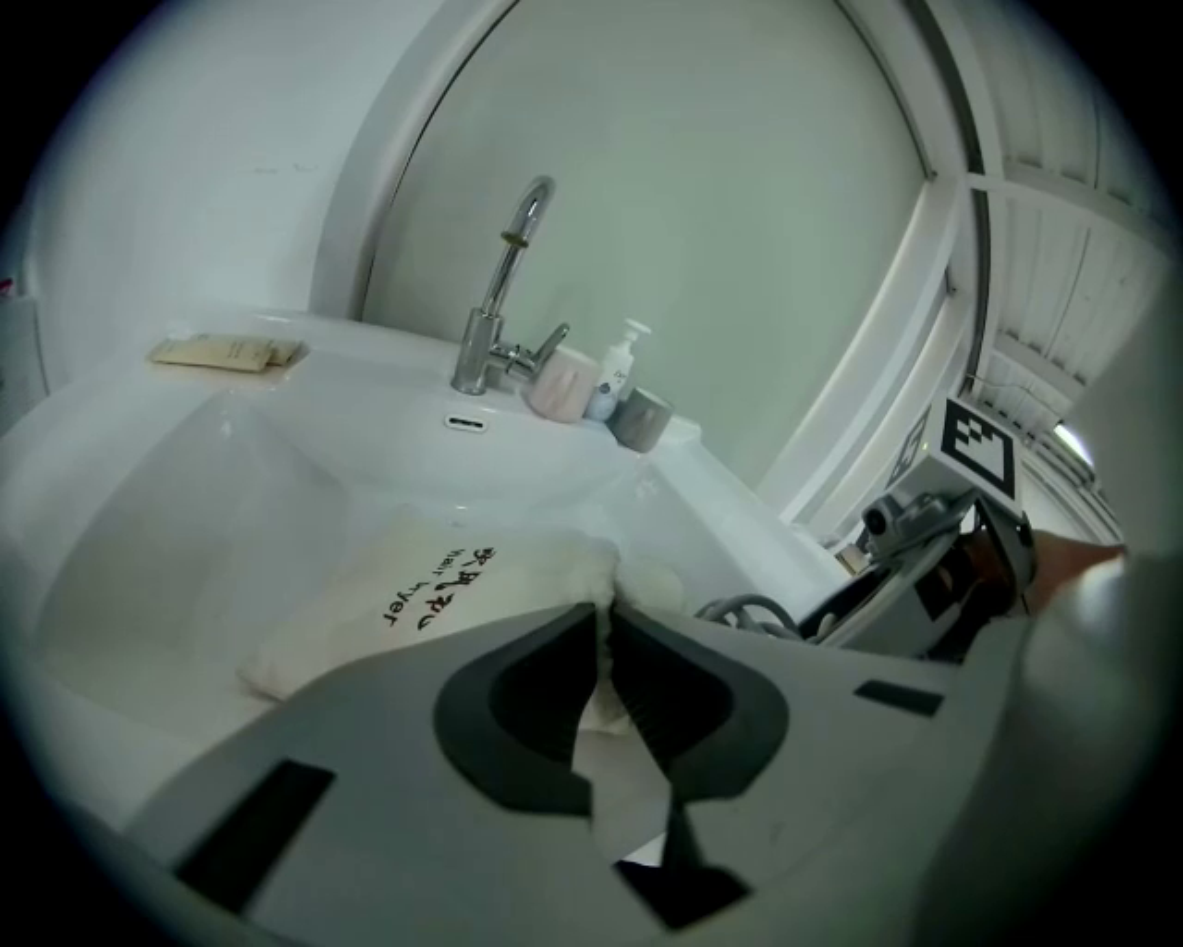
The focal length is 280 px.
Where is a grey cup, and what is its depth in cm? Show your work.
Pixel: (644, 420)
Edges: (624, 444), (655, 394)
Apparent size = √((655 - 624)² + (444 - 394)²) = 59 px
Actual size ≈ 9.7 cm
Distance from the camera = focal length · actual size / apparent size = 280 · 9.7 / 59 = 46.0 cm
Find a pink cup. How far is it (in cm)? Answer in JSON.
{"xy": [564, 381], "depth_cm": 35.3}
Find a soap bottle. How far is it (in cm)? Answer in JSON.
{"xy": [625, 367], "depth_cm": 41.6}
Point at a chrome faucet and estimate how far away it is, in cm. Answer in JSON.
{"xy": [500, 278], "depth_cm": 27.9}
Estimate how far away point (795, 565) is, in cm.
35.8
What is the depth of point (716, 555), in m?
0.333
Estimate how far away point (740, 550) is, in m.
0.339
